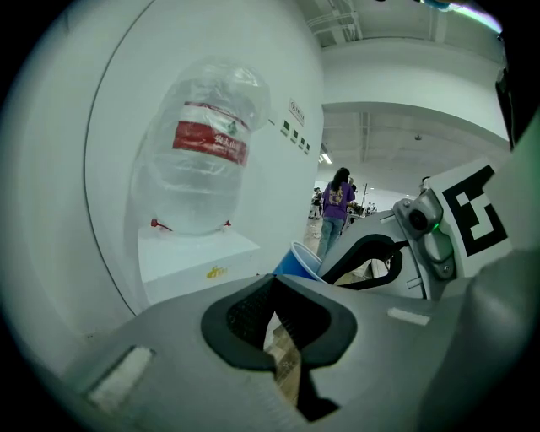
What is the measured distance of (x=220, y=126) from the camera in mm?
209

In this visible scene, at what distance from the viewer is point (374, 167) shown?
4.20 m

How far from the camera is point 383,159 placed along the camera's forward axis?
395.5 centimetres

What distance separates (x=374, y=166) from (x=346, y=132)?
211.0 centimetres

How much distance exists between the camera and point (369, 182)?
4352 mm

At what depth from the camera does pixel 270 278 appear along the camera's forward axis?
10.2 cm

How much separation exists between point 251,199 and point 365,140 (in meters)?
4.91

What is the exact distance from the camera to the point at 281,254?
1.12 m

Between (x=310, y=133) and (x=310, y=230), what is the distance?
3.21 meters

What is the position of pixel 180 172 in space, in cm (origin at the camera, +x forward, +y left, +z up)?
(19.8, 16.5, 7.7)

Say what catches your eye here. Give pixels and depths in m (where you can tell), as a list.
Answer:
- cup (295, 261): 0.126 m
- person (337, 207)
- dispenser (190, 257): 0.224 m

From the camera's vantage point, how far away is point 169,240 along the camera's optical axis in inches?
9.58

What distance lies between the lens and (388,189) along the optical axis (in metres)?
3.94

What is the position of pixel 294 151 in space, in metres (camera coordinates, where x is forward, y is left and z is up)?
(0.906, -0.173, 0.486)

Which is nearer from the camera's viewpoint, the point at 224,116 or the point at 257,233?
the point at 224,116

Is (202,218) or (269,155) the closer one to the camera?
(202,218)

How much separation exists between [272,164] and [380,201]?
5292 mm

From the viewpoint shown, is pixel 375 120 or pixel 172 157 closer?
pixel 172 157
